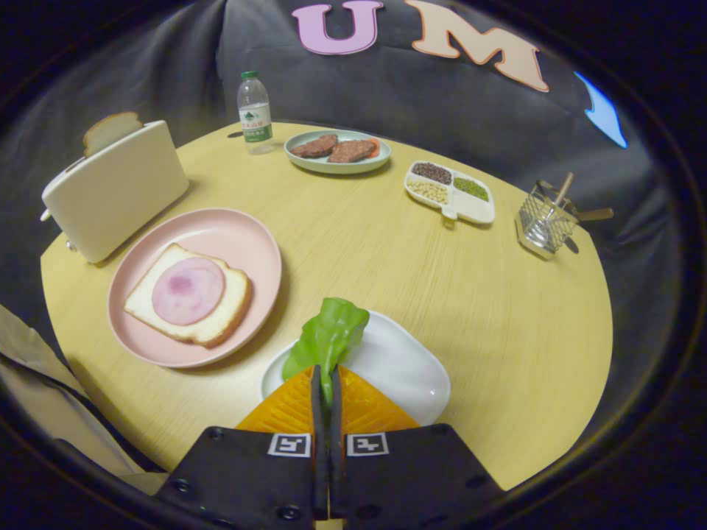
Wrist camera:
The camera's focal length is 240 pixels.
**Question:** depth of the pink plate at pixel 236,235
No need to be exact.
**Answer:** approx. 27 cm

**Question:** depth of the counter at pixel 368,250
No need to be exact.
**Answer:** approx. 28 cm

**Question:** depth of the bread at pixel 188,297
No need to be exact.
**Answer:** approx. 19 cm

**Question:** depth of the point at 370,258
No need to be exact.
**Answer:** approx. 28 cm

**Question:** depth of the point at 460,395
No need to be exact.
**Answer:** approx. 18 cm

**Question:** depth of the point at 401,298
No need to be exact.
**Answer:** approx. 24 cm

